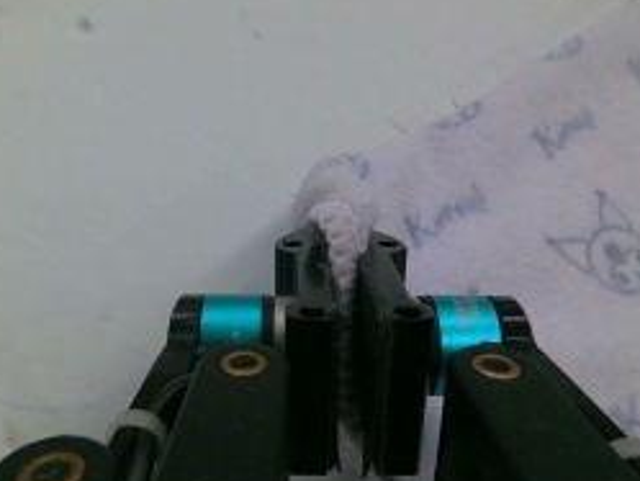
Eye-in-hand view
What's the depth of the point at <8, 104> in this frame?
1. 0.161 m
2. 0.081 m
1. 0.161 m

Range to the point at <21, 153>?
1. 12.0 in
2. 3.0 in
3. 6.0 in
3. 6.0 in

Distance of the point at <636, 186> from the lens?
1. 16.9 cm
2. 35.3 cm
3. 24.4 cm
1. 16.9 cm

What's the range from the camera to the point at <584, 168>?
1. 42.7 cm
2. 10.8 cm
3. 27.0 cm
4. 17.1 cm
4. 17.1 cm

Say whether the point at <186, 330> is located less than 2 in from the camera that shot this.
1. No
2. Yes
1. No

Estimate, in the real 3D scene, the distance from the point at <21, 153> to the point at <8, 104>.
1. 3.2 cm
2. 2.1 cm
2. 2.1 cm

